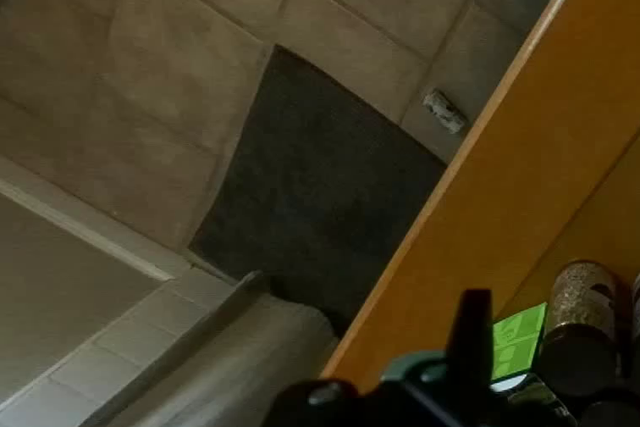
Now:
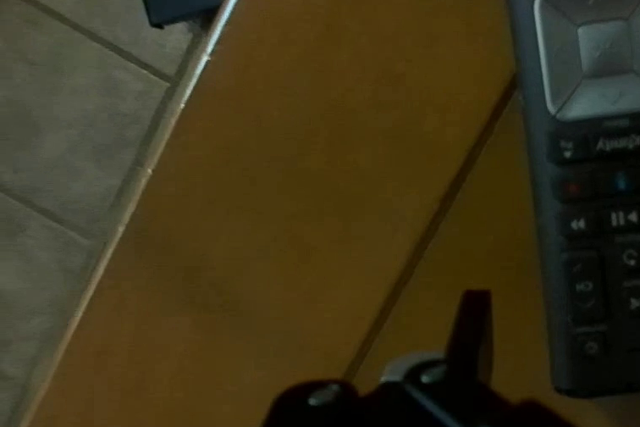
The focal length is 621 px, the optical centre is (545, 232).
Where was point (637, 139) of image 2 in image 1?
out of view
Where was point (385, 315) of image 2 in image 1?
[623, 153]
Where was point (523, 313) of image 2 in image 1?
out of view
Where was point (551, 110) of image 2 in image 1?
out of view
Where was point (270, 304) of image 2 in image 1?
[568, 143]
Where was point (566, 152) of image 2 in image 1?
out of view
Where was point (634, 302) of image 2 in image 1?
out of view
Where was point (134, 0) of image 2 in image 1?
out of view
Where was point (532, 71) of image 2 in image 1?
out of view
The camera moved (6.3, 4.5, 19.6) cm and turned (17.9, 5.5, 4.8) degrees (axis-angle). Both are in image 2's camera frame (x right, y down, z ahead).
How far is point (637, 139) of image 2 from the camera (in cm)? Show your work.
Match in image 1: out of view, so can't triangulate
Depth ≈ 16.0 cm
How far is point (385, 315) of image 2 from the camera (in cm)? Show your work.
Match in image 1: (623, 153)
Lens distortion: small
With the camera's turn undone = (623, 153) rotated by (-17.9, -5.5, -4.8) degrees = (564, 345)
Parallax in x = 564 - 385 = 179 px
Pixels from centre = 564 - 545 = 19 px
Depth = (focal length · move right - pixels from centre · move ahead) / parallax = (621 · 6.3 - 19 · 19.6) / 179 = (3912.3 - 372.4) / 179 = 3539.9 / 179 = 19.8 cm
